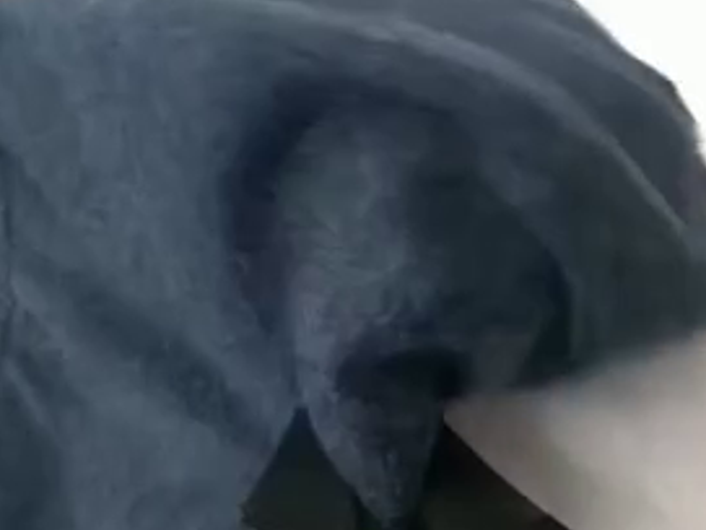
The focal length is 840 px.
- Please estimate how far the surface at column 494, row 261 lies from the surface at column 232, row 105.
- 3.9 cm.
- Can you tell me which is farther away, the surface at column 608, row 6 or the surface at column 494, row 261?
- The surface at column 608, row 6.
- distance camera the garment @ column 362, row 393
- 9.0 cm.
- What distance is the surface at column 657, row 53 from the camera at?
- 12.5 cm.
